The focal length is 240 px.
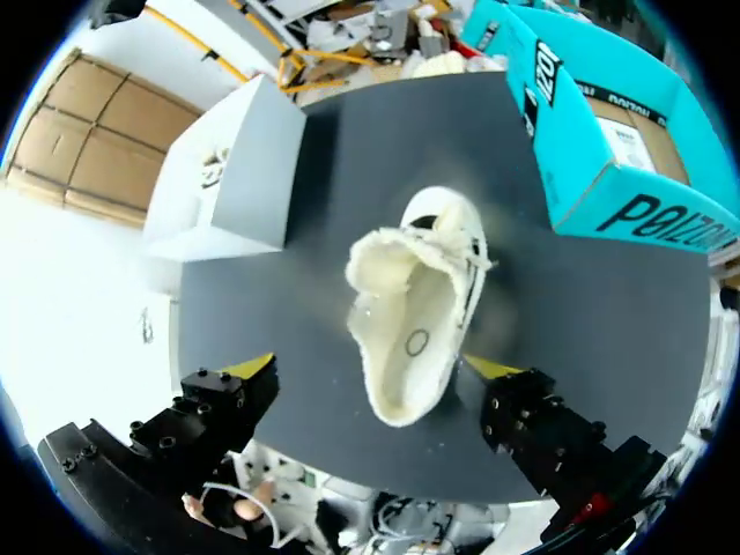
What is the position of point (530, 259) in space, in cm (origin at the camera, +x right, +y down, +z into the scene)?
(18.5, -1.7, 23.9)

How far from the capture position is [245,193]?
0.969 feet

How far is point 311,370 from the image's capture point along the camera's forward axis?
32.4cm

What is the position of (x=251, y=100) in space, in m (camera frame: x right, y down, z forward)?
(-0.181, -0.268, 0.274)

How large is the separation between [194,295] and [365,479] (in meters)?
0.523

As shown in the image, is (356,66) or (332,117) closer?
(332,117)

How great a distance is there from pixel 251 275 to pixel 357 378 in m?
0.253

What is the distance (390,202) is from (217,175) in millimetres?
365

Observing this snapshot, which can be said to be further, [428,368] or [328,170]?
[328,170]

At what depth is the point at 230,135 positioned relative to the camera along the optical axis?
431 mm

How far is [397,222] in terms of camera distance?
308 millimetres

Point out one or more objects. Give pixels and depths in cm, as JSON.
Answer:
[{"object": "shoe", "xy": [416, 301], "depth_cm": 27.4}]

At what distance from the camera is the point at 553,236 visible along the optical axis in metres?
0.229

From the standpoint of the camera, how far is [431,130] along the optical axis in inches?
12.13

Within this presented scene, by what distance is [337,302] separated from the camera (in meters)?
0.324

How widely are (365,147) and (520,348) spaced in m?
0.351

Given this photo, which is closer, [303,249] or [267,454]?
[303,249]

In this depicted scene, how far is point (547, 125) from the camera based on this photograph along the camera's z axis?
0.178m
